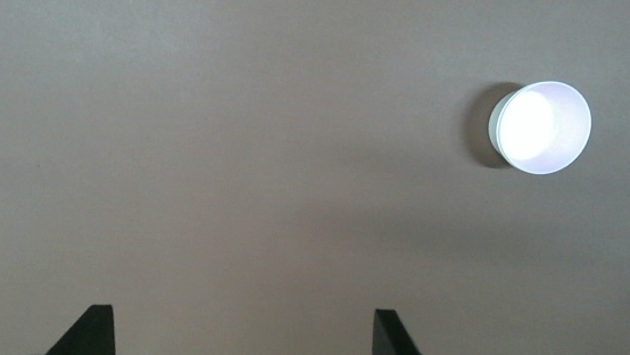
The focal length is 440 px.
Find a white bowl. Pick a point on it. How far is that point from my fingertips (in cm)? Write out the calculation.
Where the fingertips would meet: pixel (244, 334), depth ≈ 16.4 cm
White bowl: pixel (539, 125), depth ≈ 59.1 cm
Forward = object depth − fingertip depth = 59.1 − 16.4 = 42.7 cm
Right of the fingertips ≈ 37.2 cm
Down from the fingertips ≈ -11.9 cm
Straight-line distance = √(forward² + right² + down²) = √(42.7² + 37.2² + (-11.9)²) = 57.9 cm
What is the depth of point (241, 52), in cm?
58.4
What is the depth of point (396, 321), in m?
0.138
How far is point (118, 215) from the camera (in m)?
0.619
